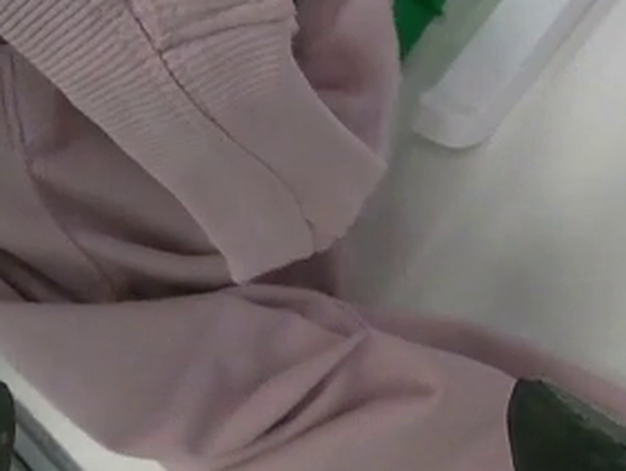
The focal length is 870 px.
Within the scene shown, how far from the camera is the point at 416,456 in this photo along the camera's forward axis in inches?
12.15

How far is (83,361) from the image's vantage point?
24.9 centimetres

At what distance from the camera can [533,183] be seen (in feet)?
1.269

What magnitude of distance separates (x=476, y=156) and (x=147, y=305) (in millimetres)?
203

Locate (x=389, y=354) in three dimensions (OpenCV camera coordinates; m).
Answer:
(0.027, 0.043, 0.313)

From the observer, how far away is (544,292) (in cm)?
36.3

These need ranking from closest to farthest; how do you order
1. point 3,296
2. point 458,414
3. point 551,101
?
point 3,296
point 458,414
point 551,101

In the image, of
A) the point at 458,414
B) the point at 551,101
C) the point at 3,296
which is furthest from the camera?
the point at 551,101

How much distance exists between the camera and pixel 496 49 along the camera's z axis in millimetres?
403

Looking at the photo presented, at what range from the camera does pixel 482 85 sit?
0.398 m

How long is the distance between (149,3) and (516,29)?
0.901 ft

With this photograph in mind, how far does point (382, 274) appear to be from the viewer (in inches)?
15.65

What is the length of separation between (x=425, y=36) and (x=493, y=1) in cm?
3.7

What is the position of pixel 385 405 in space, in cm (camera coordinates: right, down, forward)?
(2.6, 6.1, 31.0)

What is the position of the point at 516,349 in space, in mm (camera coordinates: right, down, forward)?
(77, 44, 332)

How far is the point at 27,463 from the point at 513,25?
319 mm

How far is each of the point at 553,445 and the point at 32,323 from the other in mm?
154

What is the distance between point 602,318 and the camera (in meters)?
0.348

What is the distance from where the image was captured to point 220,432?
29.5 cm

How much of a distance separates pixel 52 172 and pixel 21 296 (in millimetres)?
42

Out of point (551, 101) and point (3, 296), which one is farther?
point (551, 101)
